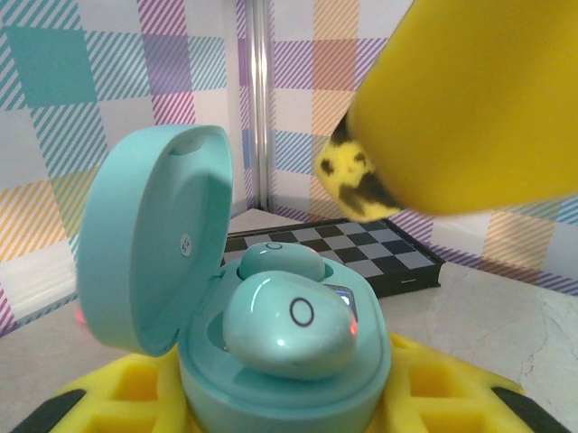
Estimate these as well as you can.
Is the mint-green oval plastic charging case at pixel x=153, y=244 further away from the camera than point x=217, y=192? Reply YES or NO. NO
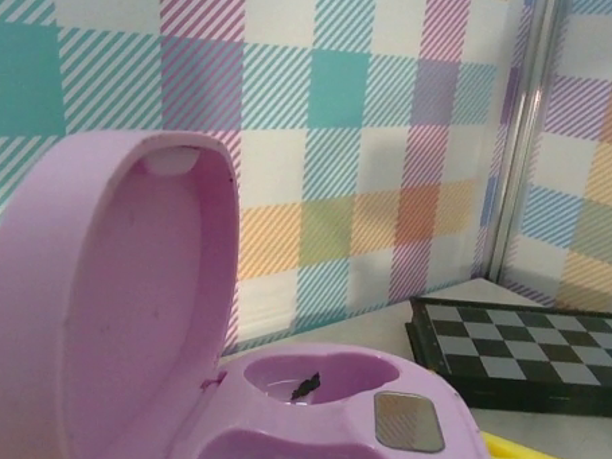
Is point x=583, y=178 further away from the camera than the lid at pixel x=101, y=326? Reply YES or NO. YES
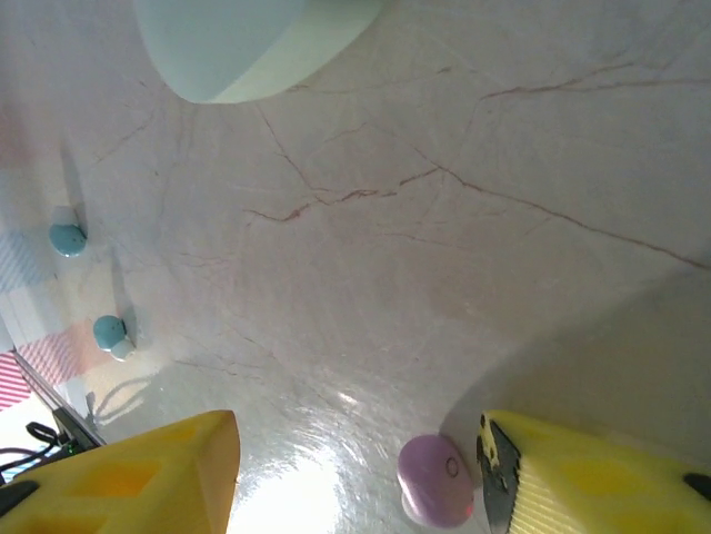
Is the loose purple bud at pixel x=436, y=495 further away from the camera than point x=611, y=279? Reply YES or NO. YES
